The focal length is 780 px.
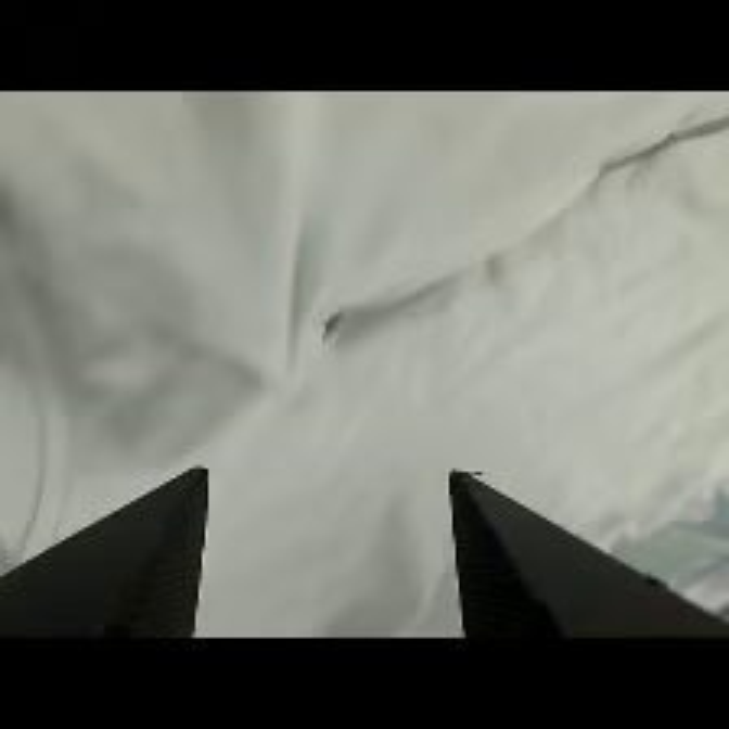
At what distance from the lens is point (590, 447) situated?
398mm

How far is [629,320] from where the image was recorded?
37.7 cm

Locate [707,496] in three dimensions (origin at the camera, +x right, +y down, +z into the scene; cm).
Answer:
(23.1, 7.5, 49.0)

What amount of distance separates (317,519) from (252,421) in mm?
58

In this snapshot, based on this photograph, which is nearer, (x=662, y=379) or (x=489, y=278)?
(x=489, y=278)

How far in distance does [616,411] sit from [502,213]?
14.9 cm

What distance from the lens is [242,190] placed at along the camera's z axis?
0.240 m

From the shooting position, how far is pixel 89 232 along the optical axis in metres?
0.219

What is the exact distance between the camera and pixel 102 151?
212 millimetres

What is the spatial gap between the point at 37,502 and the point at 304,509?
0.102 m

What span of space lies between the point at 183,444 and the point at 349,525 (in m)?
0.091

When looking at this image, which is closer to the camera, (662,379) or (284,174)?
(284,174)

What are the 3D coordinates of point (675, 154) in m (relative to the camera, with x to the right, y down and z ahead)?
(0.149, -0.099, 0.348)

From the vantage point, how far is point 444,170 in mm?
280

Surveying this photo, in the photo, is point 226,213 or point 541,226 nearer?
point 226,213

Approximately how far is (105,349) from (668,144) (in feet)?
0.846

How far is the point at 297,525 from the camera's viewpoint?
0.306 meters

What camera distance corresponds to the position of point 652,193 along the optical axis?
13.78 inches

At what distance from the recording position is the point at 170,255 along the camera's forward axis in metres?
0.235

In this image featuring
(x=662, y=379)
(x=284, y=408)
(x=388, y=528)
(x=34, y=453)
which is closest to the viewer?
(x=34, y=453)

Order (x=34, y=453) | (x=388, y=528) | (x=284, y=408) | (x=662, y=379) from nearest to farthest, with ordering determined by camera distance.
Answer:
1. (x=34, y=453)
2. (x=284, y=408)
3. (x=388, y=528)
4. (x=662, y=379)

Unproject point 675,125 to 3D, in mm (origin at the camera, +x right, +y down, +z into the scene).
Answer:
(146, -110, 340)

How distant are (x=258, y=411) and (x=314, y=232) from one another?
65 mm
